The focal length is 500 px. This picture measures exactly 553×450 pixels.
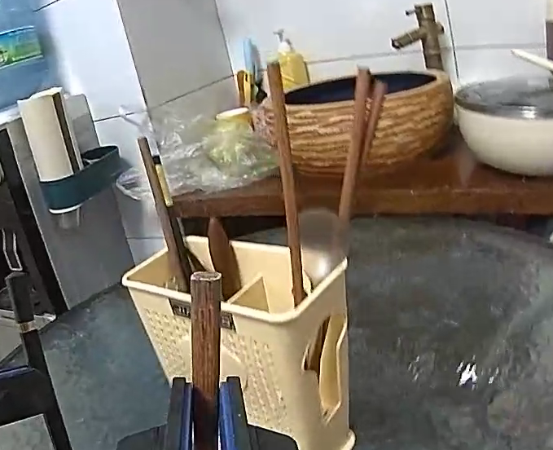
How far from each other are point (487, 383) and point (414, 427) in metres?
0.079

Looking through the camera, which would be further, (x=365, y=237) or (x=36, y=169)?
(x=36, y=169)

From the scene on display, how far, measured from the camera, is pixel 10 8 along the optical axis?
0.861m

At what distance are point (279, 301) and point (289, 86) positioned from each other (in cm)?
94.8

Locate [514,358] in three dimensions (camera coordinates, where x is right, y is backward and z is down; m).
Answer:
(0.217, -0.404, 0.113)

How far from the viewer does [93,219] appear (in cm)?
106.8

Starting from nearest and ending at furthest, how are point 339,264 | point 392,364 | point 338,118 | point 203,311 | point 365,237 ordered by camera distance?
point 203,311 → point 339,264 → point 392,364 → point 365,237 → point 338,118

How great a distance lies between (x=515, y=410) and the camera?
34.8cm

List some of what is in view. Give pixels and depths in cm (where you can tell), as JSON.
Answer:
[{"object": "table", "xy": [527, 387], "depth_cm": 36.8}, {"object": "black chopstick", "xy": [47, 412]}, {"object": "basket", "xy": [257, 356], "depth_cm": 28.1}]

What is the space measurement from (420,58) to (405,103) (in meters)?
0.396

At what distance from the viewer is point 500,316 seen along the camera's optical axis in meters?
0.465

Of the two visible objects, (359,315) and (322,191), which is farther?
(322,191)

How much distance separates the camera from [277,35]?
46.84 inches

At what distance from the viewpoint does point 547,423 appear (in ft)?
1.070

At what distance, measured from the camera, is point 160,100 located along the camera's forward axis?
104.2cm

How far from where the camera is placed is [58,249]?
0.967 metres

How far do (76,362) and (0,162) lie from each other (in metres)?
0.507

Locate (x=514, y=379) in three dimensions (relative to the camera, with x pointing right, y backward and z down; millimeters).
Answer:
(208, -381, 126)
